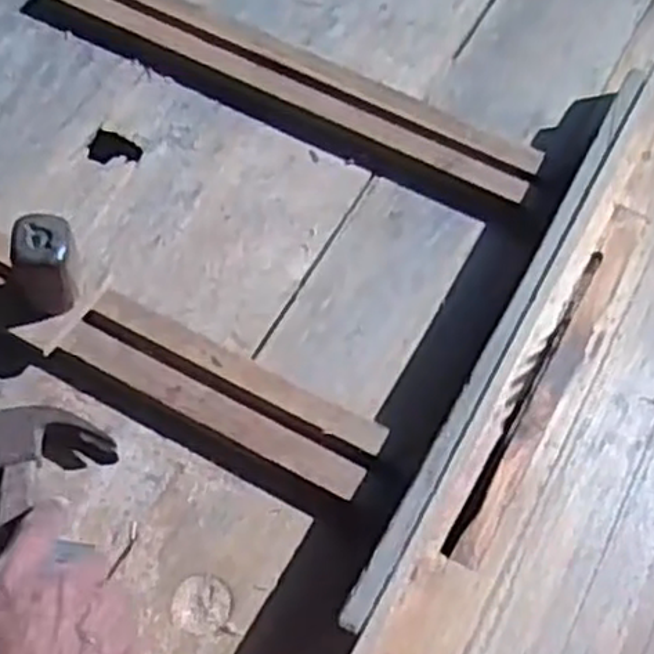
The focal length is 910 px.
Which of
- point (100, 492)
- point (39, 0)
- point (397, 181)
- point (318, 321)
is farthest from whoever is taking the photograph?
point (39, 0)

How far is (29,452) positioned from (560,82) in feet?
1.758

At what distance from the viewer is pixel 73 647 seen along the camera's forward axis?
1.364 ft

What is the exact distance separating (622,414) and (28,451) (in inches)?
15.32

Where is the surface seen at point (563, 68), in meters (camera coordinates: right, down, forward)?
(0.203, -0.221, 0.807)

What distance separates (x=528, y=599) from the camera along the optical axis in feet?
1.789

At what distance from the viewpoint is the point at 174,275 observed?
0.651 metres

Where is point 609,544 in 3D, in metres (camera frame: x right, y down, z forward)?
(0.177, 0.136, 0.569)

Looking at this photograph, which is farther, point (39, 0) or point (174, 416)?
point (39, 0)

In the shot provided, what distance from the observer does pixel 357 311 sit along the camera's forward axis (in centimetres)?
64.8

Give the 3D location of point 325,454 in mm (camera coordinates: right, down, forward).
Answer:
(-1, 79, 565)

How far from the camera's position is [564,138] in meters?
0.740

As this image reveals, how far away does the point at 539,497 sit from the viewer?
0.583 metres

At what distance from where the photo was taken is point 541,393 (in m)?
0.625

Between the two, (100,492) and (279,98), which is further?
(279,98)

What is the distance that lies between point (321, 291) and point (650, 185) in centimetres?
28.7

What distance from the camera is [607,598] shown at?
55.0cm

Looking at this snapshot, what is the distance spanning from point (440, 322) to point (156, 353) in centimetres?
19.6

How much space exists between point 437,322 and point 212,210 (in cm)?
18.9

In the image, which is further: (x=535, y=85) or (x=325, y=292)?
(x=535, y=85)

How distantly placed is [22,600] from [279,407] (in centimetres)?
20.9

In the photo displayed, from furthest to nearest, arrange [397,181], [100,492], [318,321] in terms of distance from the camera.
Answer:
[397,181]
[318,321]
[100,492]

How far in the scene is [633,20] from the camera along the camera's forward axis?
854mm
